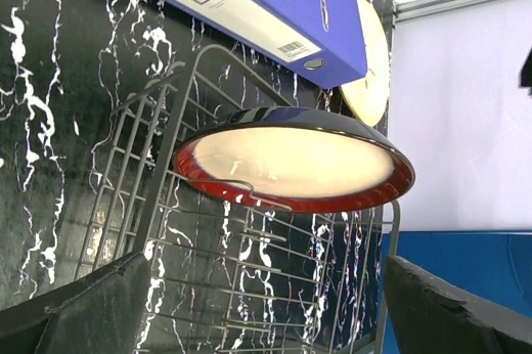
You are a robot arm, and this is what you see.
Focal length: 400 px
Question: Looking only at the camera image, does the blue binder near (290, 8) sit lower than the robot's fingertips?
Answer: No.

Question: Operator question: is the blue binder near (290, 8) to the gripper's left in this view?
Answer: No.

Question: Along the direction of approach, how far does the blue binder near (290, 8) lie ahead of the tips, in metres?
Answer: 0.316 metres.

